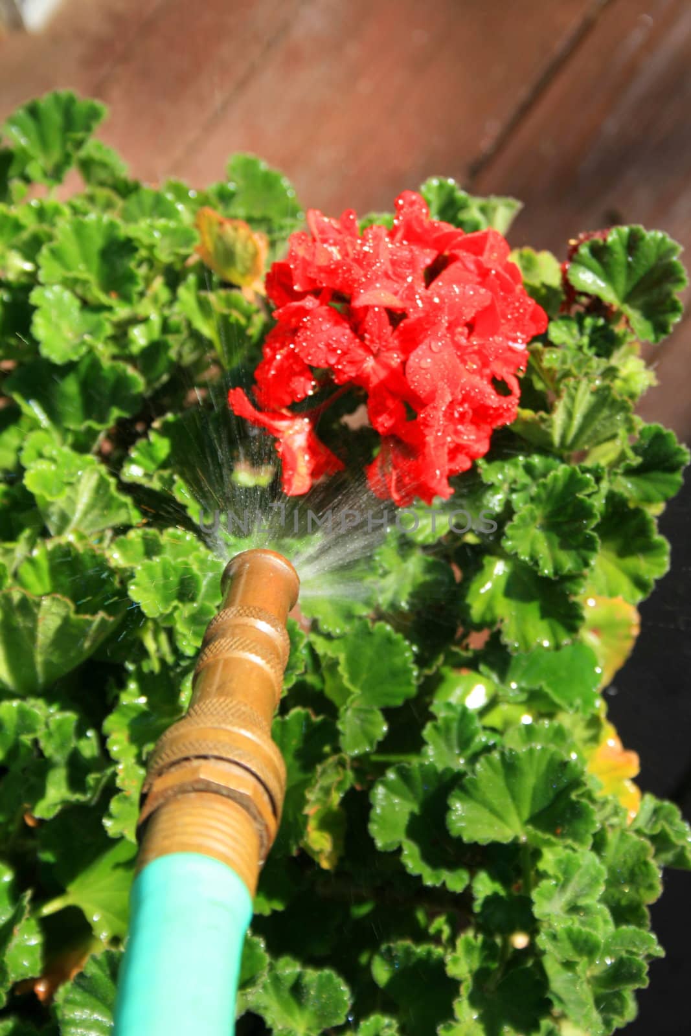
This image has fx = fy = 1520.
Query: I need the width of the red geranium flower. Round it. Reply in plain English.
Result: The width of the red geranium flower is 10 cm.
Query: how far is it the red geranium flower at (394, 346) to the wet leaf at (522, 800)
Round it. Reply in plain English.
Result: As the crow flies, the red geranium flower at (394, 346) to the wet leaf at (522, 800) is 18 cm.
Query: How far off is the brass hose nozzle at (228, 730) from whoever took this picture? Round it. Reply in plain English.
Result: Judging by eye, the brass hose nozzle at (228, 730) is 41 cm from the camera.
